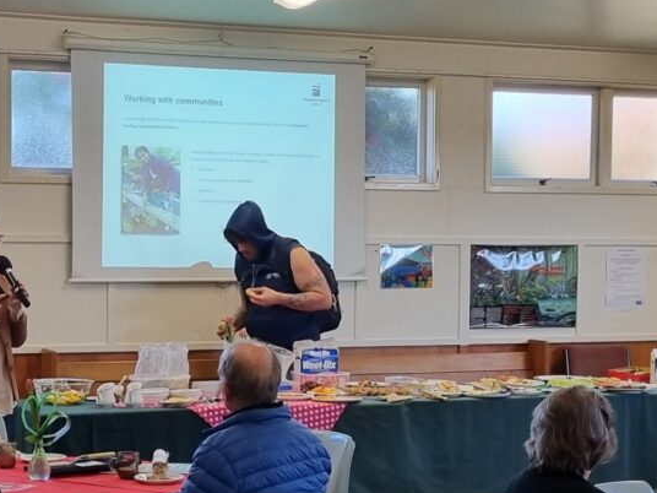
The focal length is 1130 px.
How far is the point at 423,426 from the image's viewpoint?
6183 millimetres

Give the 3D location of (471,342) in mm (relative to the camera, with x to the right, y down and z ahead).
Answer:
(1052, 709, 8307)

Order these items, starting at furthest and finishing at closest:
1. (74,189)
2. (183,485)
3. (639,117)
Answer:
(639,117), (74,189), (183,485)

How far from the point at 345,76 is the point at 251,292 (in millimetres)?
2257

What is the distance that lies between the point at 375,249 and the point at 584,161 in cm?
186

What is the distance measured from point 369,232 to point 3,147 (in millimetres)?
2552

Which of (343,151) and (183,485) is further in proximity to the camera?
(343,151)

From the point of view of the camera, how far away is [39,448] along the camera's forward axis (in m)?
4.11

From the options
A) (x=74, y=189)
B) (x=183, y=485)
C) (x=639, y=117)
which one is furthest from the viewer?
(x=639, y=117)

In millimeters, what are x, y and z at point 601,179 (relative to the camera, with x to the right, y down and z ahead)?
(2081, -506, 8687)

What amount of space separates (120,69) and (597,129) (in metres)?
3.60

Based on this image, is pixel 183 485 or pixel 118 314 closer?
pixel 183 485

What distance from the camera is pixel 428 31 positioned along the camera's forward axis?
317 inches

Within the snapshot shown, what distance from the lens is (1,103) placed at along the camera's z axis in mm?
7401

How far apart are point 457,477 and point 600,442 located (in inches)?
129

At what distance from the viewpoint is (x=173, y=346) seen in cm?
635

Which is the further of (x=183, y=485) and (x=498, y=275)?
(x=498, y=275)

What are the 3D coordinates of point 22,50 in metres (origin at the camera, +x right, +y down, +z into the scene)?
(-1.98, -1.26, 7.45)

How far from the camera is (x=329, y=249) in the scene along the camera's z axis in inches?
314

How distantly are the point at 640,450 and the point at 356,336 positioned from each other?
2.27 meters

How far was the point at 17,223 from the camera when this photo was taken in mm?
7411

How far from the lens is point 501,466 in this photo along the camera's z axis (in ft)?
20.8

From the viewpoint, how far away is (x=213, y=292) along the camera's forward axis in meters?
7.76
